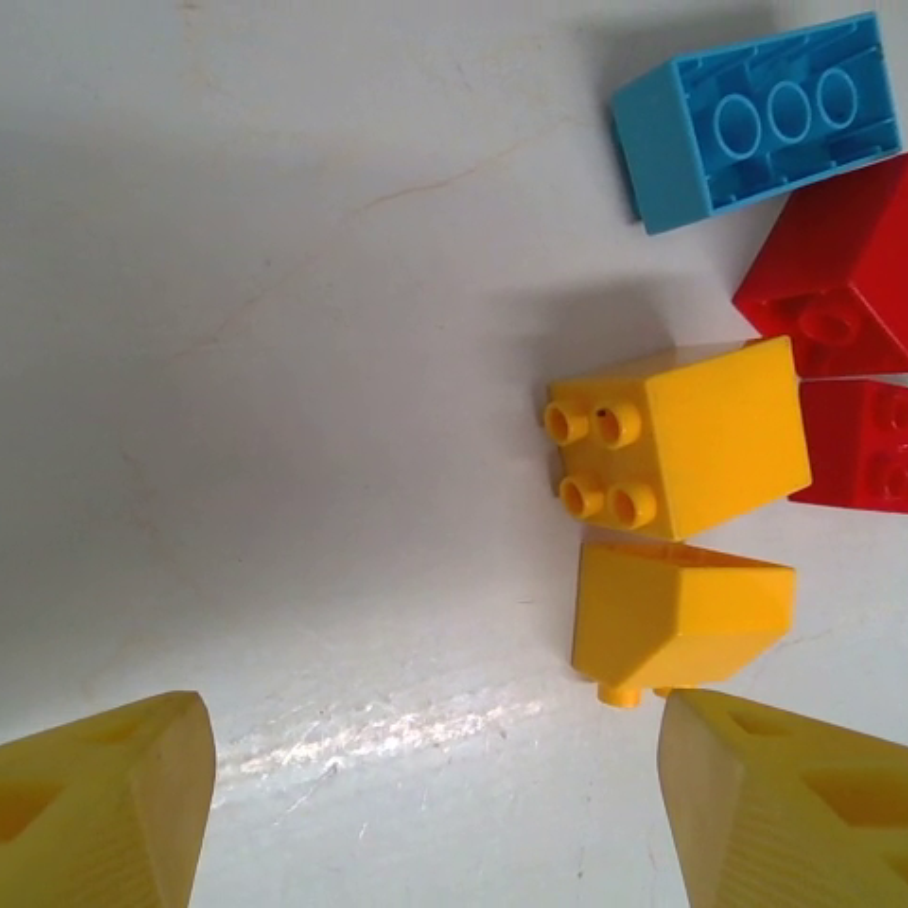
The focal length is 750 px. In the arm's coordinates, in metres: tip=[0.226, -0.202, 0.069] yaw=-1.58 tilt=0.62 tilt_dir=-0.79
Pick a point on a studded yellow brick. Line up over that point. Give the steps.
Studded yellow brick: at (680, 439)
Going straight down, the gripper lands at: (308, 633)
Gap right in the picture ≈ 0.061 m
Gap up in the picture ≈ 0.036 m
Picture right, in the arm's axes = (cos(yaw), sin(yaw)) = (cos(-1.58), sin(-1.58)) = (-0.009, -1.000)
Picture up, in the arm's axes = (-sin(yaw), cos(yaw)) = (1.000, -0.009)
Move = gap right × picture right + gap up × picture up = 0.061 × (-0.009, -1.000) + 0.036 × (1.000, -0.009) = (0.035, -0.061) m
New position = tip + move = (0.226, -0.202) + (0.035, -0.061) = (0.261, -0.263) m
Distance to move = √(0.035² + (-0.061)²) = 0.070 m
Lined up to begin with (within 0.02 m)? 0.070 ≥ 0.02, so no
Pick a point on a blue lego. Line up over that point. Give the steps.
Blue lego: at (731, 127)
Going straight down, the gripper lands at: (308, 633)
Gap right in the picture ≈ 0.086 m
Gap up in the picture ≈ 0.101 m
Picture right, in the arm's axes = (cos(yaw), sin(yaw)) = (cos(-1.58), sin(-1.58)) = (-0.009, -1.000)
Picture up, in the arm's axes = (-sin(yaw), cos(yaw)) = (1.000, -0.009)
Move = gap right × picture right + gap up × picture up = 0.086 × (-0.009, -1.000) + 0.101 × (1.000, -0.009) = (0.100, -0.087) m
New position = tip + move = (0.226, -0.202) + (0.100, -0.087) = (0.326, -0.289) m
Distance to move = √(0.100² + (-0.087)²) = 0.133 m
Lined up to begin with (within 0.02 m)? 0.133 ≥ 0.02, so no
